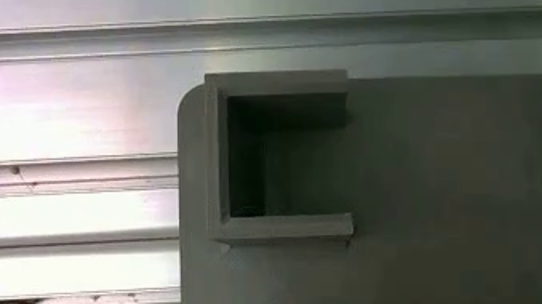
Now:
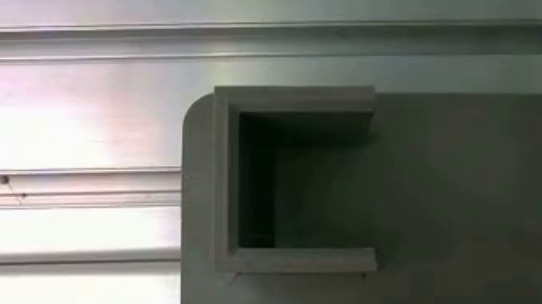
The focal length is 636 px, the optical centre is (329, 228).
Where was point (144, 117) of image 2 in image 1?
[142, 108]
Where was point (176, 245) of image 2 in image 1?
[175, 224]
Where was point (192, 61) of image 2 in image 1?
[185, 55]
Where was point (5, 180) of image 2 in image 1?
[16, 170]
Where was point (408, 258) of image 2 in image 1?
[387, 228]
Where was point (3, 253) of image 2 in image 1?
[17, 236]
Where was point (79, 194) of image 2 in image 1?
[85, 180]
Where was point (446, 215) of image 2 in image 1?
[421, 188]
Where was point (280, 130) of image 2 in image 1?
[266, 113]
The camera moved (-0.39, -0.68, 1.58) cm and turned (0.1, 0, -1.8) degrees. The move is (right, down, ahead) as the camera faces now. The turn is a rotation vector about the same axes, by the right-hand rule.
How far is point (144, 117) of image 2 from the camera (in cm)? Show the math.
Same point in image 1: (142, 108)
Lens distortion: small
Without the rotation = (142, 108) rotated by (-0.1, 0, 1.8) degrees = (146, 103)
Shift in y = 103 − 117 = -14 px
Pixels from centre = 103 − 228 = -125 px
Depth = (focal length × move down − pixels from centre × move ahead) / shift = (636 × (-0.68) − (-125) × 1.58) / (-14) = (-432.48 − (-197.5)) / (-14) = -234.98 / (-14) = 16.8 cm
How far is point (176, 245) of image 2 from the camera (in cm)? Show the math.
Same point in image 1: (175, 224)
Lens distortion: small
Without the rotation = (175, 224) rotated by (-0.1, 0, 1.8) degrees = (175, 220)
Shift in y = 220 − 245 = -25 px
Pixels from centre = 220 − 228 = -8 px
Depth = (focal length × move down − pixels from centre × move ahead) / shift = (636 × (-0.68) − (-8) × 1.58) / (-25) = (-432.48 − (-12.64)) / (-25) = -419.84 / (-25) = 16.8 cm
